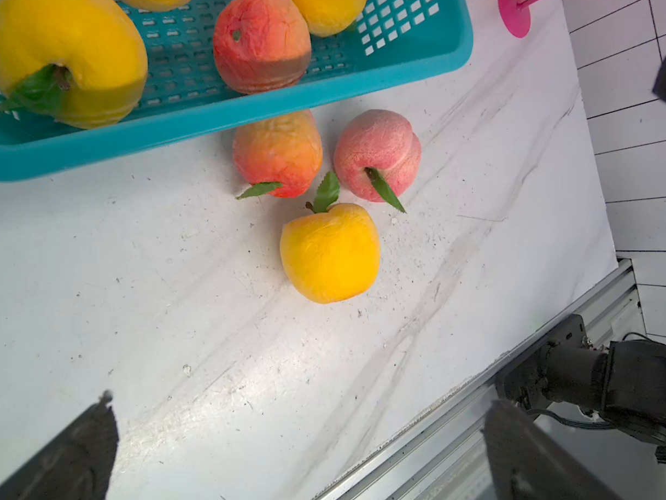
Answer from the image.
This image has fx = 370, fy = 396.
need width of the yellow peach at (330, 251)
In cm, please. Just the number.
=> 7.5
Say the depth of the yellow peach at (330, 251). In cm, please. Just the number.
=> 25.4
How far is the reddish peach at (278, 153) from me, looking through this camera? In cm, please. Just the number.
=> 24.8
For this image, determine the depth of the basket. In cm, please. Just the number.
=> 17.0
